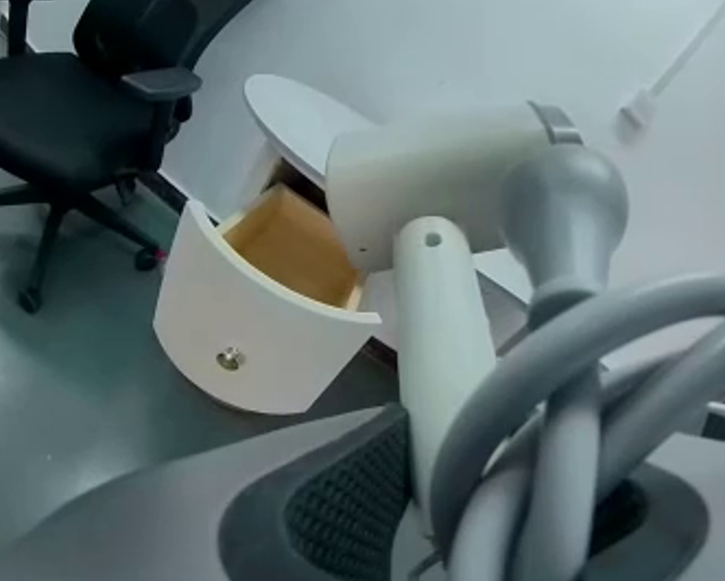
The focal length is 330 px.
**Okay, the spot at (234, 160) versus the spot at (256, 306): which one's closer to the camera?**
The spot at (256, 306), by the look of it.

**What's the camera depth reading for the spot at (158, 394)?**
It's roughly 844 mm from the lens.

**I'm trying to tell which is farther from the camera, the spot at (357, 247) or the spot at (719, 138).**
The spot at (719, 138) is the more distant one.

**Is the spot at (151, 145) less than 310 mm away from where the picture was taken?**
no

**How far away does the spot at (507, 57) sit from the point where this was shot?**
725 mm from the camera.

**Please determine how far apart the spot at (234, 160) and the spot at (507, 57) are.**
roughly 934 mm

